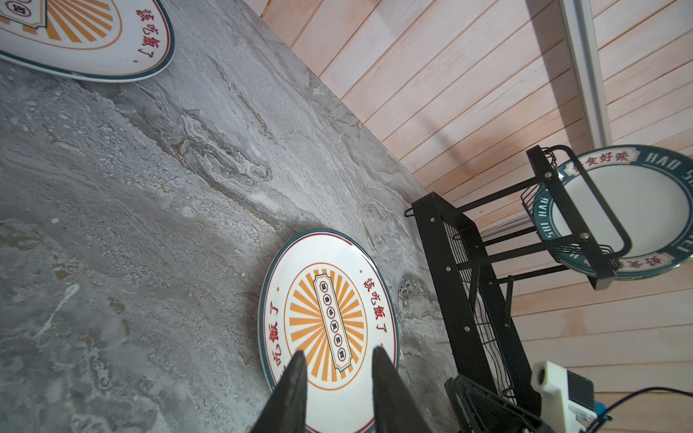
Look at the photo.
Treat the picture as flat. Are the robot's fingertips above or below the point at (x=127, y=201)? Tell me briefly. The robot's fingertips appear below the point at (x=127, y=201) in the picture.
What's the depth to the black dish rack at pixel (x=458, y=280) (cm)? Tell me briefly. That's 41.9 cm.
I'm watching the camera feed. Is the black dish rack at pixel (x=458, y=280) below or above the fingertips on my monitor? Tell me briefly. The black dish rack at pixel (x=458, y=280) appears above the fingertips in the shot.
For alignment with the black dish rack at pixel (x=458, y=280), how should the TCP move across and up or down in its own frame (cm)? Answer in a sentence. Move the gripper 20.9 cm to the right and 18.2 cm down.
